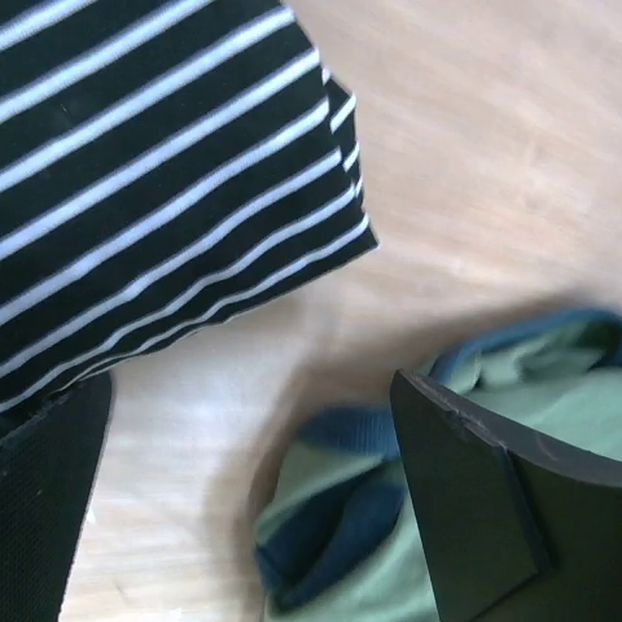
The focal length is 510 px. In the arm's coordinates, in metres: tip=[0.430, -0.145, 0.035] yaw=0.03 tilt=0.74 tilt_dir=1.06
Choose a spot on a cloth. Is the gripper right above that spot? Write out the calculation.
Cloth: at (577, 372)
Where the gripper would land: (227, 353)
Offset right in the picture ≈ 0.148 m
Offset up in the picture ≈ -0.023 m
Picture right, in the arm's axes = (cos(yaw), sin(yaw)) = (cos(0.03), sin(0.03)) = (1.000, 0.030)
Picture up, in the arm's axes = (-sin(yaw), cos(yaw)) = (-0.030, 1.000)
Move = offset right × picture right + offset up × picture up = 0.148 × (1.000, 0.030) + (-0.023) × (-0.030, 1.000) = (0.149, -0.019) m
New position = tip + move = (0.430, -0.145) + (0.149, -0.019) = (0.579, -0.164) m
Distance to move = √(0.149² + (-0.019)²) = 0.150 m
Lined up (within 0.02 m)? 0.150 ≥ 0.02, so no
